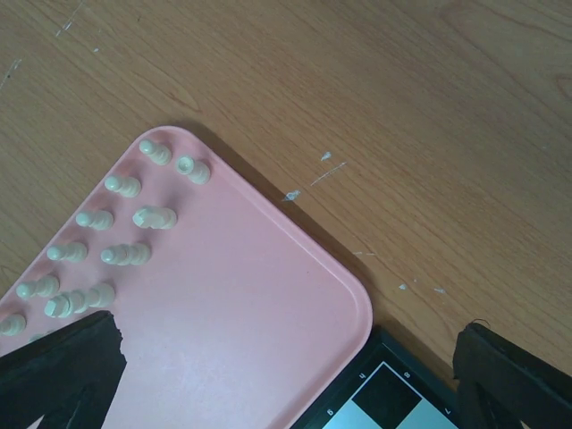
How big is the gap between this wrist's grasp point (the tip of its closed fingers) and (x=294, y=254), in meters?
0.156

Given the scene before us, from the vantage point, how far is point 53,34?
0.971 feet

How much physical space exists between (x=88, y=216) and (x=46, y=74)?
14.3cm

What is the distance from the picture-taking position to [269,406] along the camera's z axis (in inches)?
9.59

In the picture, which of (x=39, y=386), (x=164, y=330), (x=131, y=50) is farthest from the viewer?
(x=131, y=50)

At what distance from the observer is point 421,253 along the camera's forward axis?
0.792ft

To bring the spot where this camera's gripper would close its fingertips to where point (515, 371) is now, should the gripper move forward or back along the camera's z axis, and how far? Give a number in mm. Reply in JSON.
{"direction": "back", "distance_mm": 32}

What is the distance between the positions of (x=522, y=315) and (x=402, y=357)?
86 mm

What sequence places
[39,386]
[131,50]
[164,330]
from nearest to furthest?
[39,386] < [164,330] < [131,50]

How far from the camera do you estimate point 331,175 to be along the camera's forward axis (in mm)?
254

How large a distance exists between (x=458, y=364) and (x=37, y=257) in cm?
29.4

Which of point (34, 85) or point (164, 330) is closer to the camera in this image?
point (164, 330)

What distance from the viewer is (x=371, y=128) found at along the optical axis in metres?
0.253

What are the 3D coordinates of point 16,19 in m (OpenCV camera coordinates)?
(-0.235, -0.169, 0.302)

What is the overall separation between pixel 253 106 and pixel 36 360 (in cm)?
22.7

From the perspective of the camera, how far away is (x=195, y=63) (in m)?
0.276

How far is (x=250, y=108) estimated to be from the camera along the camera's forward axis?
0.267 m

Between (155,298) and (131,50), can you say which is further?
(131,50)

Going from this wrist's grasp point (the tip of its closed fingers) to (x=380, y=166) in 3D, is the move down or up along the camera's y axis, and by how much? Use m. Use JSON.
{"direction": "up", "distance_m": 0.068}

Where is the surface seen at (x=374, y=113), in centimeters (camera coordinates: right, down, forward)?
(6.4, -7.2, 25.4)

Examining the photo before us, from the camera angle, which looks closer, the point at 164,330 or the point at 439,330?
the point at 439,330

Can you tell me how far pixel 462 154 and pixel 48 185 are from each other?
0.322 metres

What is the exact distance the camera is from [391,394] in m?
0.221

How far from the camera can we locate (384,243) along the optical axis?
0.805 ft

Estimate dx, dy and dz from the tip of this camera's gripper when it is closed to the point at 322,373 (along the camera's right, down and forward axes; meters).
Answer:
(0.023, 0.075, 0.144)

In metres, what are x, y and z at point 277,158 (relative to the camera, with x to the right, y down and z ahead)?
(-0.007, -0.041, 0.261)

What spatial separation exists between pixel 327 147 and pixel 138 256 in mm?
160
